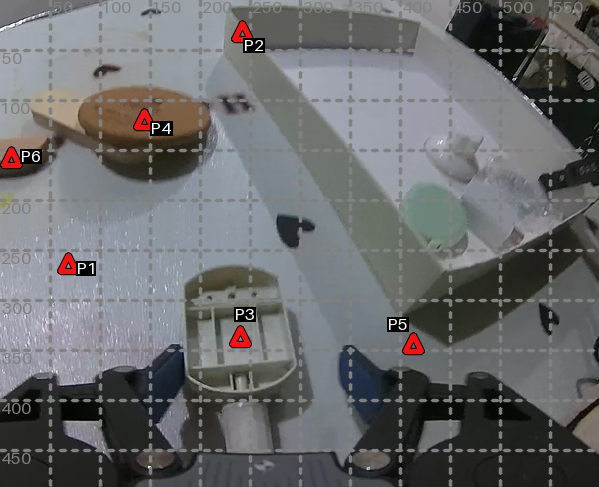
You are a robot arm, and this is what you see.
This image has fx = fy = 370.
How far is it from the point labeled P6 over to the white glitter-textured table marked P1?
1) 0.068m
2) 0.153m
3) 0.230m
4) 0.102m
4

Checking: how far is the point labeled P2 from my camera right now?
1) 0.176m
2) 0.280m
2

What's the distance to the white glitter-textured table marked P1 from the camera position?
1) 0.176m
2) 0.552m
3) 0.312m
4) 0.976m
1

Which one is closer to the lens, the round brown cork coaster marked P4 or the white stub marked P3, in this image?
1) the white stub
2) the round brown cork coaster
1

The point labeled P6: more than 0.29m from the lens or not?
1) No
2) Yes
1

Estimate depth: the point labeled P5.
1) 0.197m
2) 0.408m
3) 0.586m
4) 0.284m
1

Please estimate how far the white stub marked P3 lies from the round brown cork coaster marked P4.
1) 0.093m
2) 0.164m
2

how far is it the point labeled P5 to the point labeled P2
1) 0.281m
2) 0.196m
1

